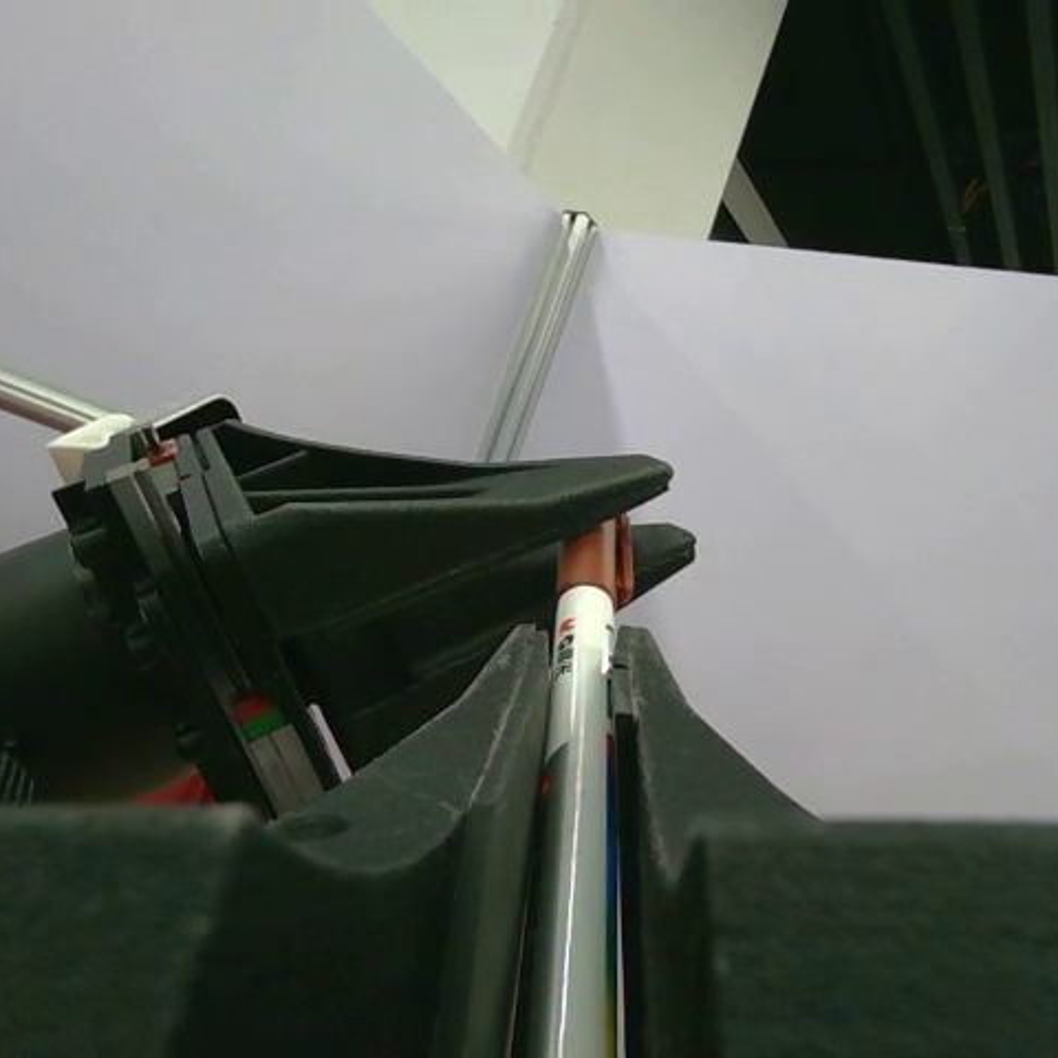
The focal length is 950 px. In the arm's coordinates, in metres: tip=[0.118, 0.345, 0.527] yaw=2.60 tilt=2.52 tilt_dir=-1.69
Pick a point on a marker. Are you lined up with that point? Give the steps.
Marker: at (578, 739)
Going straight down, the gripper lands at: (584, 648)
Gap right in the image ≈ 0.004 m
Gap up in the image ≈ -0.032 m
Image right, in the arm's axes = (cos(yaw), sin(yaw)) = (cos(2.60), sin(2.60)) = (-0.857, 0.516)
Image up, in the arm's axes = (-sin(yaw), cos(yaw)) = (-0.516, -0.857)
Move = gap right * image right + gap up * image up = 0.004 * (-0.857, 0.516) + (-0.032) * (-0.516, -0.857) = (0.013, 0.029) m
New position = tip + move = (0.118, 0.345) + (0.013, 0.029) = (0.131, 0.374) m
Distance to move = sqrt(0.013^2 + 0.029^2) = 0.032 m
Lined up (within 0.02 m)? 0.032 >= 0.02, so no
